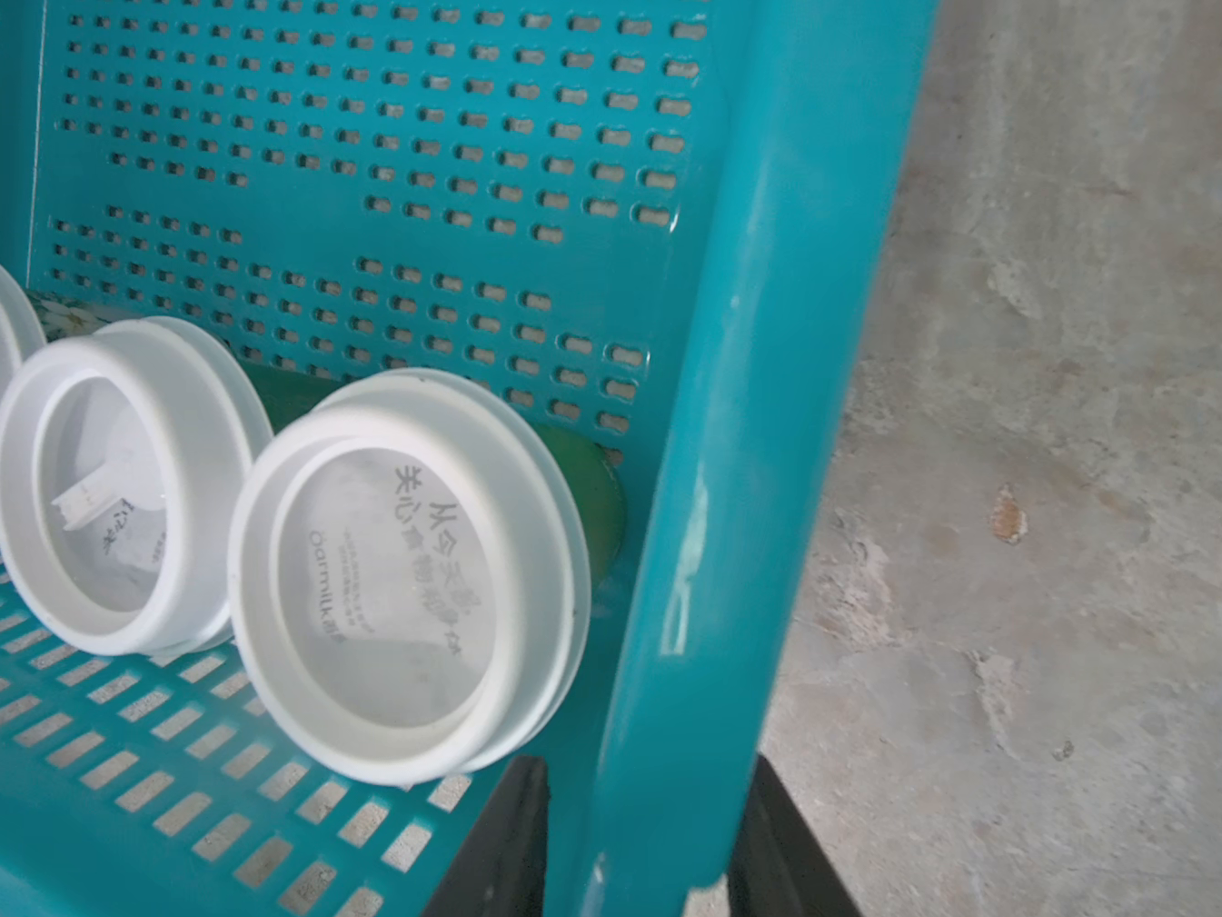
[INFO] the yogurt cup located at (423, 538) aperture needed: 7.6 cm
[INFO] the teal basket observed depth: 19.5 cm
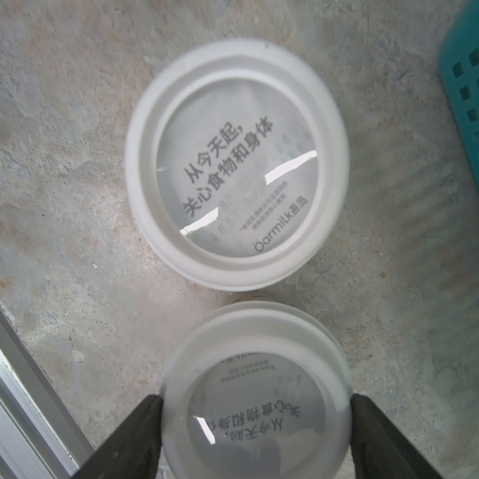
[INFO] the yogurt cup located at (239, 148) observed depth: 8.3 cm
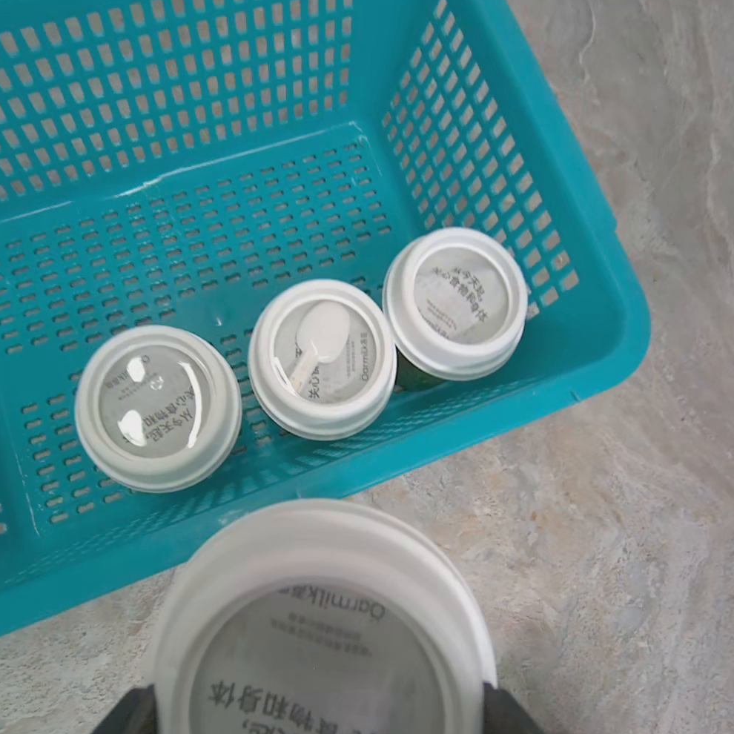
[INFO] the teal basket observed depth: 28.0 cm
